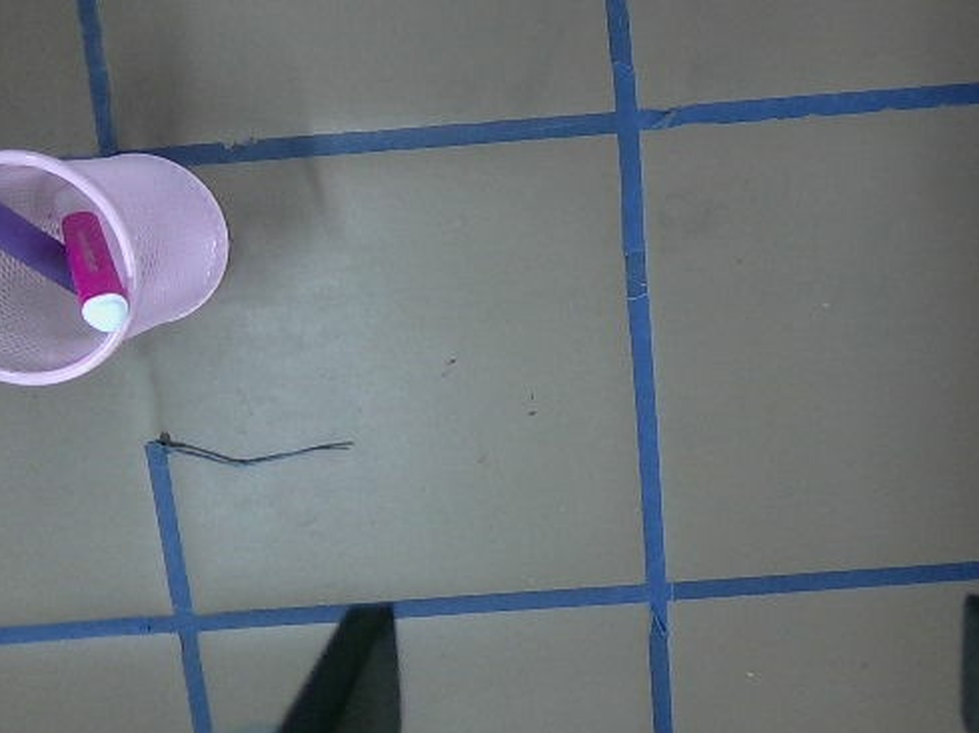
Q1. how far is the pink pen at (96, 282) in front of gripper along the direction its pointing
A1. Along the tool axis, the pink pen at (96, 282) sits beyond the tool tip by 18.6 centimeters.

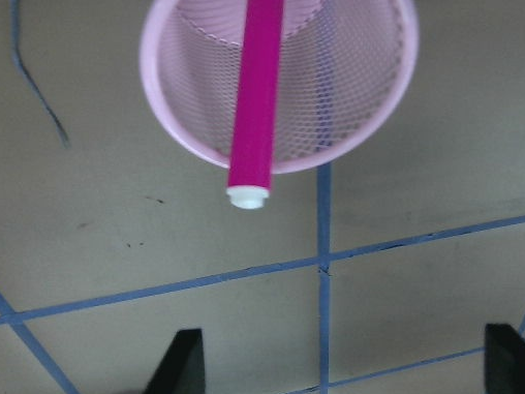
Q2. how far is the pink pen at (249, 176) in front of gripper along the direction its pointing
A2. Along the tool axis, the pink pen at (249, 176) sits beyond the tool tip by 1.1 centimeters.

